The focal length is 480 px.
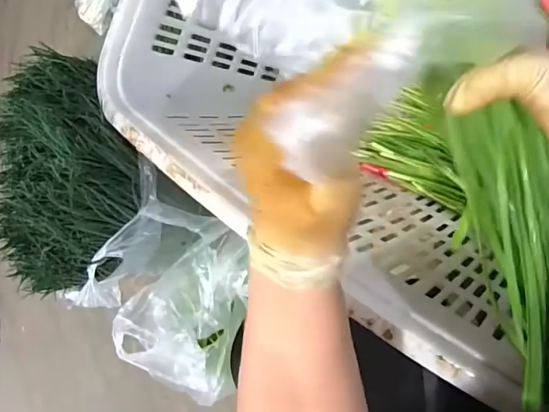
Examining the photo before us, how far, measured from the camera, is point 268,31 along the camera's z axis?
301mm

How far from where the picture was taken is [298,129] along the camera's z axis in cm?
18.9

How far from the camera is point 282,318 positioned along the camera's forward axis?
0.279m

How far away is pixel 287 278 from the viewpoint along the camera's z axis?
0.271 meters

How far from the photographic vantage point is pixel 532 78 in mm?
227

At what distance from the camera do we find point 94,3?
3.571ft

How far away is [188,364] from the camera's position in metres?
0.777

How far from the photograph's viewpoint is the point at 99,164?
22.92 inches
